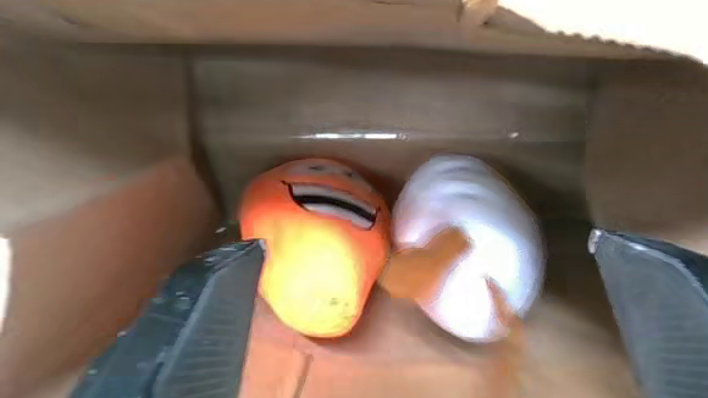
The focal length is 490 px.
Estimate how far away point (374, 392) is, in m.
0.17
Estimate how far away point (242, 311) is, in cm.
8.9
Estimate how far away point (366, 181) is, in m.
0.23
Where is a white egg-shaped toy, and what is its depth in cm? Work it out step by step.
Pixel: (454, 191)
Endpoints: (405, 186), (527, 309)
Apparent size = √((527 - 405)² + (309 - 186)²) = 173 px
Real size ≈ 7.2 cm
Distance = focal length · real size / apparent size = 490 · 7.2 / 173 = 20.4 cm
